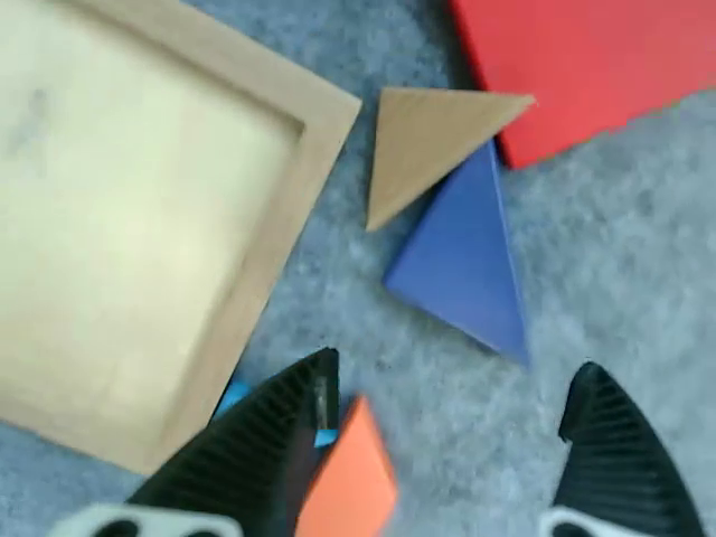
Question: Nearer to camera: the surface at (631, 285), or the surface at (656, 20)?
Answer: the surface at (656, 20)

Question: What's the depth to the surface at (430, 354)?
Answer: 0.144 m

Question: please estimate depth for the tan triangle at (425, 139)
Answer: 0.118 m

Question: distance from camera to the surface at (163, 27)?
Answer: 0.111 m

